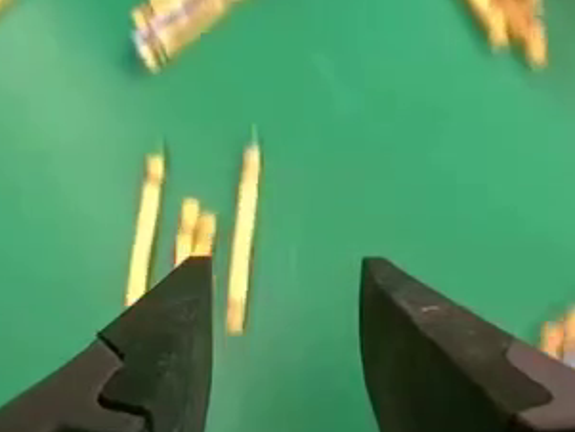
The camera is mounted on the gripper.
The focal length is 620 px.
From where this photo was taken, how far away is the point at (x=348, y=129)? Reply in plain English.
The point at (x=348, y=129) is at a depth of 28.9 cm.

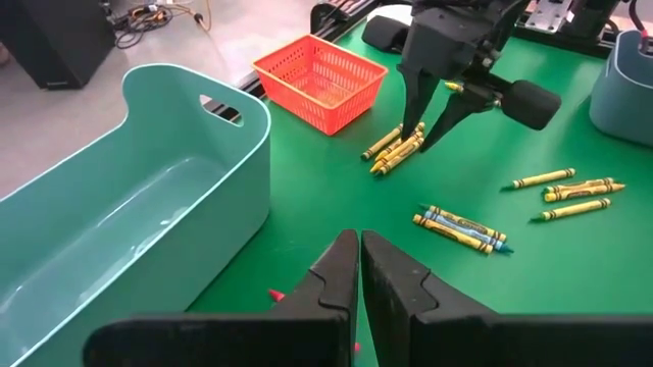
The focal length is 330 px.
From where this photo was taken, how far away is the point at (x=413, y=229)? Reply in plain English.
The point at (x=413, y=229) is at a depth of 33.8 cm.

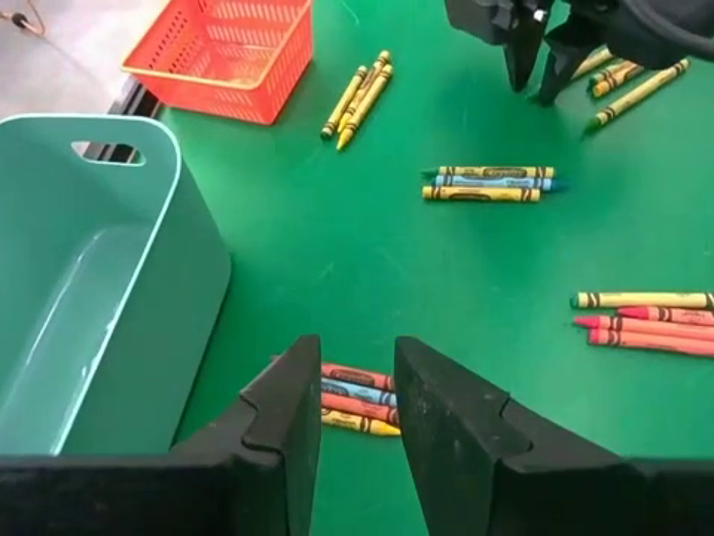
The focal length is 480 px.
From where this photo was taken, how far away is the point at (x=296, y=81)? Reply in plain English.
The point at (x=296, y=81) is at a depth of 44.0 cm.

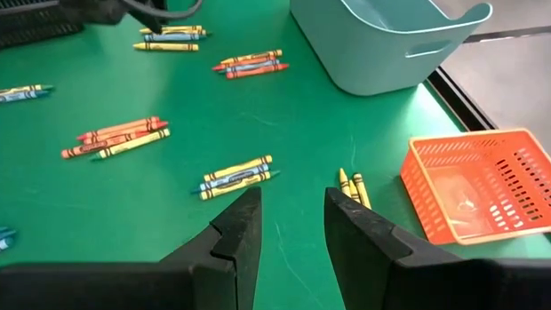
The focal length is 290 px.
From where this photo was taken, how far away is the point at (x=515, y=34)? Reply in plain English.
The point at (x=515, y=34) is at a depth of 211.9 cm.

